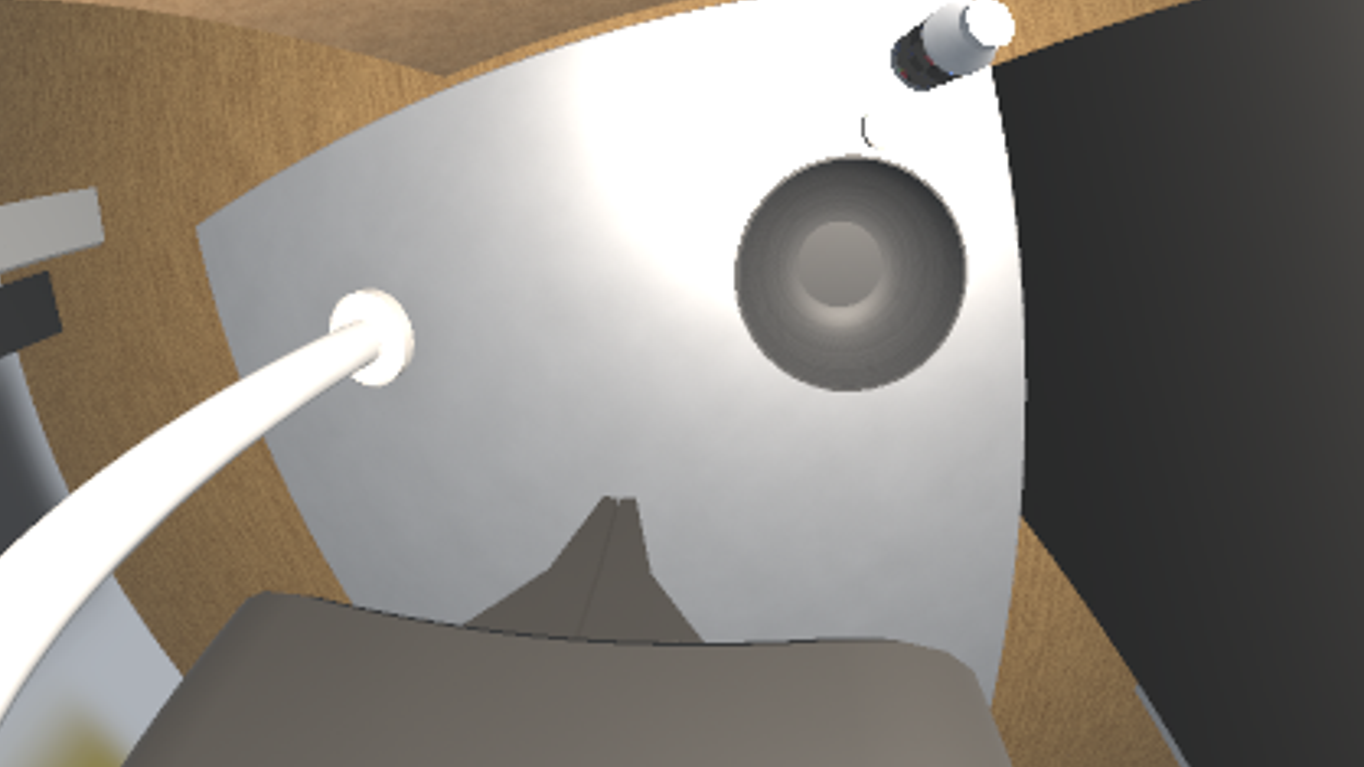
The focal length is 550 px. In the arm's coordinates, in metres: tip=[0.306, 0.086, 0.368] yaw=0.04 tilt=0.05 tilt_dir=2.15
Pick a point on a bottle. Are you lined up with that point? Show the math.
Bottle: at (951, 44)
Going straight down, the gripper lands at: (696, 275)
Gap right in the picture ≈ 0.161 m
Gap up in the picture ≈ 0.163 m
Picture right, in the arm's axes = (cos(yaw), sin(yaw)) = (cos(0.04), sin(0.04)) = (0.999, 0.040)
Picture up, in the arm's axes = (-sin(yaw), cos(yaw)) = (-0.040, 0.999)
Move = gap right × picture right + gap up × picture up = 0.161 × (0.999, 0.040) + 0.163 × (-0.040, 0.999) = (0.154, 0.169) m
Goal = tip + move = (0.306, 0.086) + (0.154, 0.169) = (0.460, 0.255) m
Distance to move = √(0.154² + 0.169²) = 0.229 m
Lined up (within 0.02 m)? 0.229 ≥ 0.02, so no
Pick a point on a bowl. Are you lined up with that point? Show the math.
Bowl: at (850, 272)
Going straight down, the gripper lands at: (696, 275)
Gap right in the picture ≈ 0.119 m
Gap up in the picture ≈ 0.003 m
Picture right, in the arm's axes = (cos(yaw), sin(yaw)) = (cos(0.04), sin(0.04)) = (0.999, 0.040)
Picture up, in the arm's axes = (-sin(yaw), cos(yaw)) = (-0.040, 0.999)
Move = gap right × picture right + gap up × picture up = 0.119 × (0.999, 0.040) + 0.003 × (-0.040, 0.999) = (0.119, 0.008) m
Goal = tip + move = (0.306, 0.086) + (0.119, 0.008) = (0.425, 0.094) m
Distance to move = √(0.119² + 0.008²) = 0.119 m
Lined up (within 0.02 m)? 0.119 ≥ 0.02, so no
